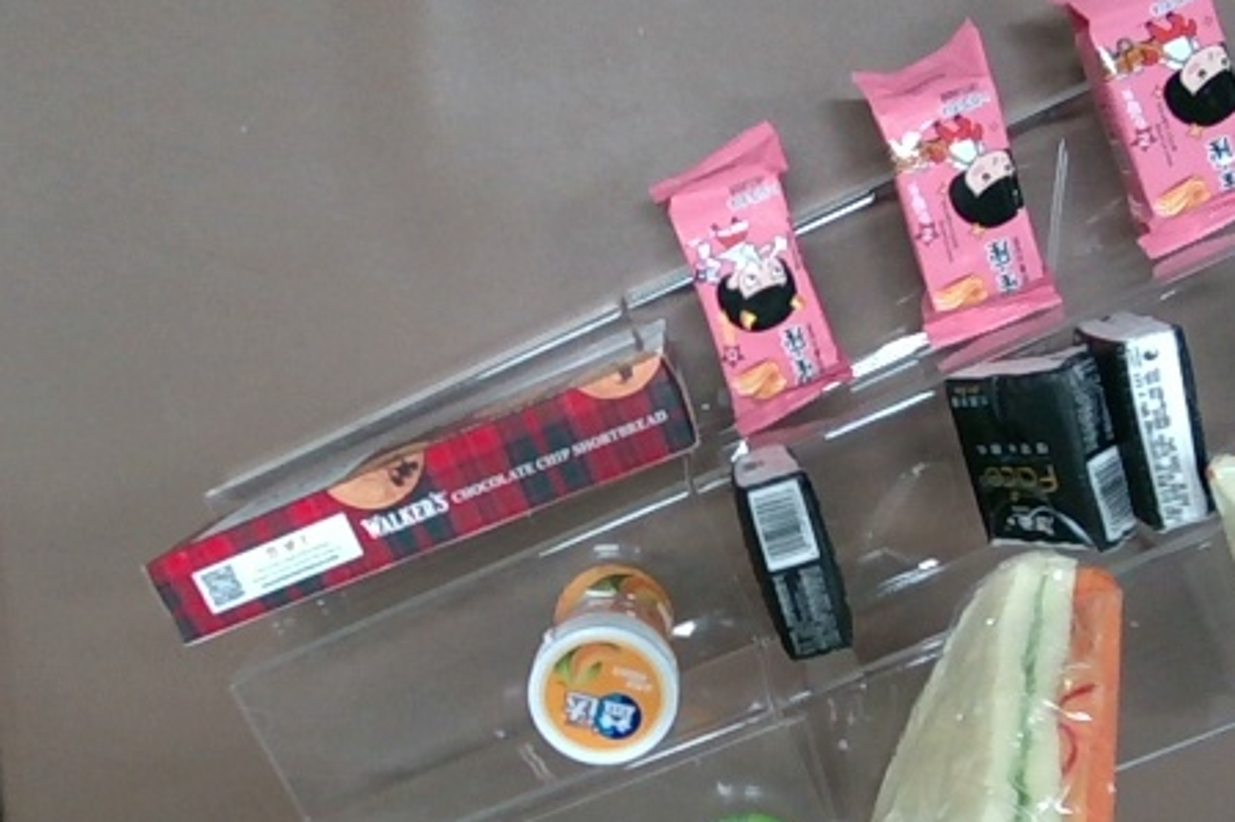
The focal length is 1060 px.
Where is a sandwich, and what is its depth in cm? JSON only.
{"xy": [999, 776], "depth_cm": 33.6}
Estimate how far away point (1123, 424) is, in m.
0.390
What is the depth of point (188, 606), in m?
0.456
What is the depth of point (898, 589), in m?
0.539
